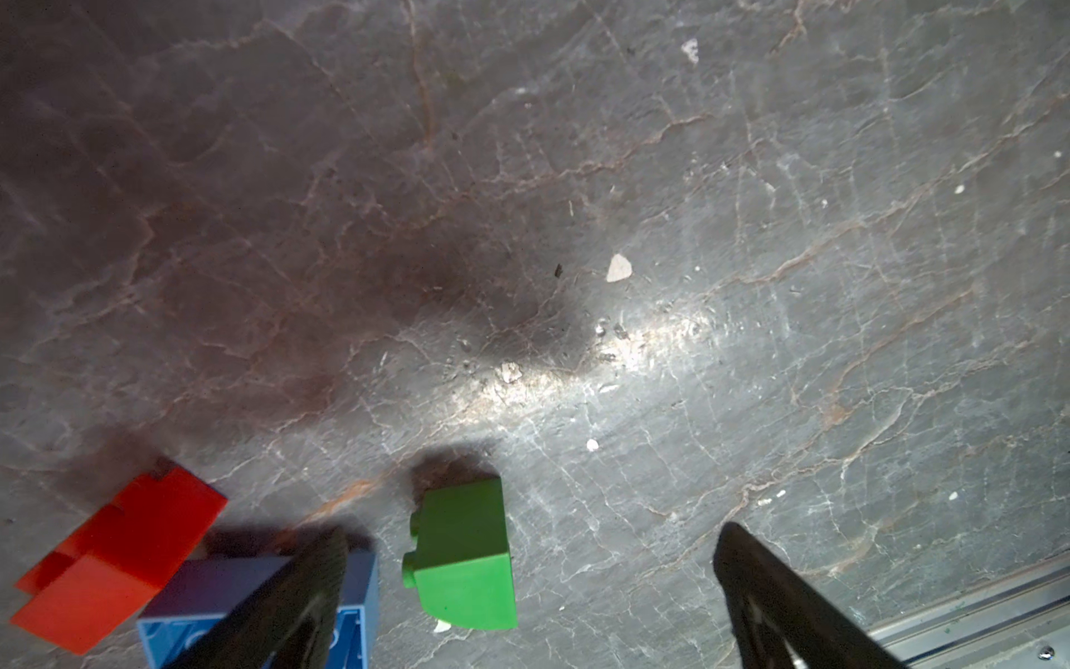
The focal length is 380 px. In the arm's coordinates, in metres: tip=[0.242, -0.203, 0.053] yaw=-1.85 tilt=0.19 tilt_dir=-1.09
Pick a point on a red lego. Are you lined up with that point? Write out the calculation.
Red lego: pixel (102, 575)
Spot straight below the gripper: (509, 437)
Error right in the image ≈ -0.108 m
Error up in the image ≈ -0.008 m
Image right, in the arm's axes = (cos(yaw), sin(yaw)) = (cos(-1.85), sin(-1.85)) = (-0.276, -0.961)
Image up, in the arm's axes = (-sin(yaw), cos(yaw)) = (0.961, -0.276)
Move = error right * image right + error up * image up = -0.108 * (-0.276, -0.961) + (-0.008) * (0.961, -0.276) = (0.022, 0.106) m
Goal = tip + move = (0.242, -0.203) + (0.022, 0.106) = (0.264, -0.097) m
Length of the move = sqrt(0.022^2 + 0.106^2) = 0.108 m
Lined up (within 0.02 m)? 0.108 >= 0.02, so no
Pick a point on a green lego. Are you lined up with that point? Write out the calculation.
Green lego: pixel (458, 565)
Spot straight below the gripper: (509, 437)
Error right in the image ≈ -0.019 m
Error up in the image ≈ -0.020 m
Image right, in the arm's axes = (cos(yaw), sin(yaw)) = (cos(-1.85), sin(-1.85)) = (-0.276, -0.961)
Image up, in the arm's axes = (-sin(yaw), cos(yaw)) = (0.961, -0.276)
Move = error right * image right + error up * image up = -0.019 * (-0.276, -0.961) + (-0.020) * (0.961, -0.276) = (-0.014, 0.024) m
Goal = tip + move = (0.242, -0.203) + (-0.014, 0.024) = (0.228, -0.179) m
Length of the move = sqrt((-0.014)^2 + 0.024^2) = 0.028 m
Lined up (within 0.02 m)? 0.028 >= 0.02, so no
